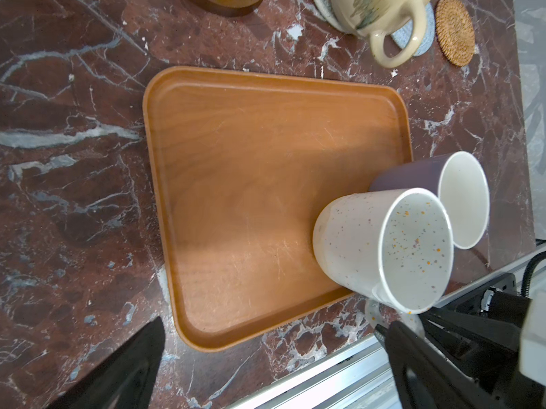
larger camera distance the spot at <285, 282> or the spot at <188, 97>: spot at <285, 282>
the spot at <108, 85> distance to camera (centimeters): 17.7
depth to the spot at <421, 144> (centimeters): 33.6
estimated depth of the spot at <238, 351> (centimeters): 21.4
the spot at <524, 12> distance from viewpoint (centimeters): 52.0
